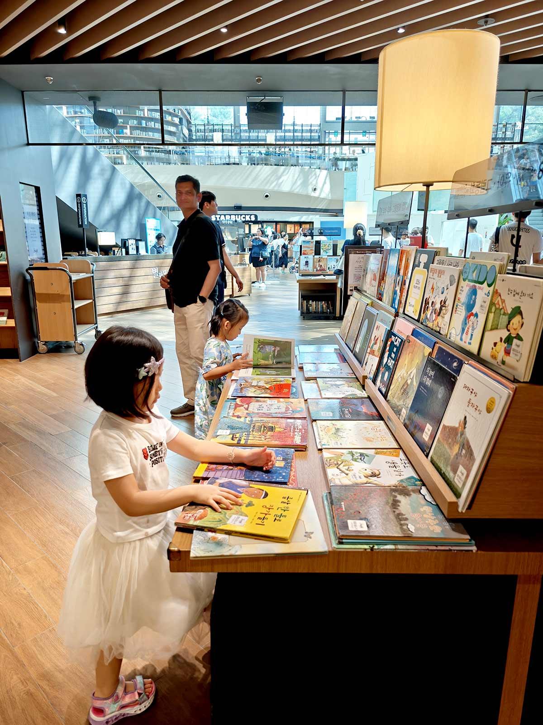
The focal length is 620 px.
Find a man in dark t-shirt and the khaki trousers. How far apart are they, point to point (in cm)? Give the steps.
Man in dark t-shirt: at (192, 286), depth ≈ 411.9 cm
Khaki trousers: at (191, 342), depth ≈ 422.2 cm
Offset in the image plane ≈ 37.2 cm
Depth offset = 422.2 − 411.9 = 10.3 cm
Distance = √(offset in the image plane² + depth offset²) = √(37.2² + 10.3²) = 38.6 cm
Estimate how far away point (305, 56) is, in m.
5.813
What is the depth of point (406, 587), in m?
1.859
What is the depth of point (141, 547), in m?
1.866
